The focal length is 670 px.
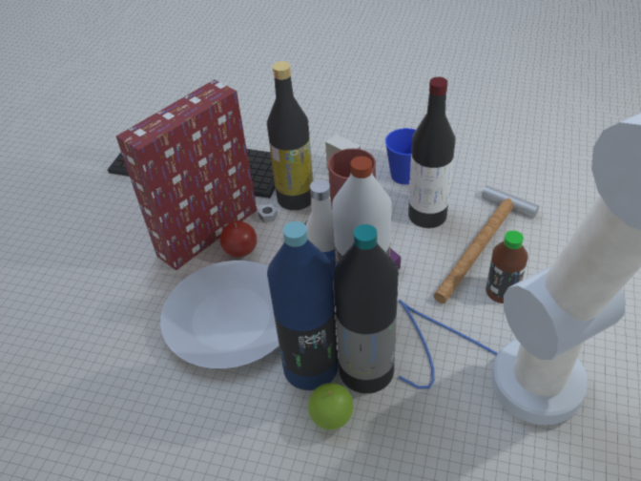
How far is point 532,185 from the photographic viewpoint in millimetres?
1344

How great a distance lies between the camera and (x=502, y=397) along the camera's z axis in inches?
39.04

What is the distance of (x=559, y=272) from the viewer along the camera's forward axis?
79.9cm

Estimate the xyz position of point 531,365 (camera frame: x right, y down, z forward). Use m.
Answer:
(0.300, 0.177, 0.937)

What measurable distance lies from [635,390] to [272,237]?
0.68 m

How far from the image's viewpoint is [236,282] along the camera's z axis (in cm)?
119.8

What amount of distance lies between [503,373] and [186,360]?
49.2cm

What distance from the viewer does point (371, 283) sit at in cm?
86.1

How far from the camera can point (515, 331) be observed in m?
0.91

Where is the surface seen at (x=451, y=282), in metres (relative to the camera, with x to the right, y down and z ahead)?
(0.226, 0.073, 1.147)

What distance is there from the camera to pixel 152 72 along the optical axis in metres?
1.71

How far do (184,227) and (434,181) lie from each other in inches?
17.73

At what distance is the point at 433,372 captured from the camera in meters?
1.05

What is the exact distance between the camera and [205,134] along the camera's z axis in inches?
44.40

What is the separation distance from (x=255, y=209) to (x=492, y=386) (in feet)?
1.89

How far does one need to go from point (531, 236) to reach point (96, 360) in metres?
0.80

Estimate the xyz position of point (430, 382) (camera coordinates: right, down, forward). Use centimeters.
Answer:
(17.2, 22.1, 103.7)
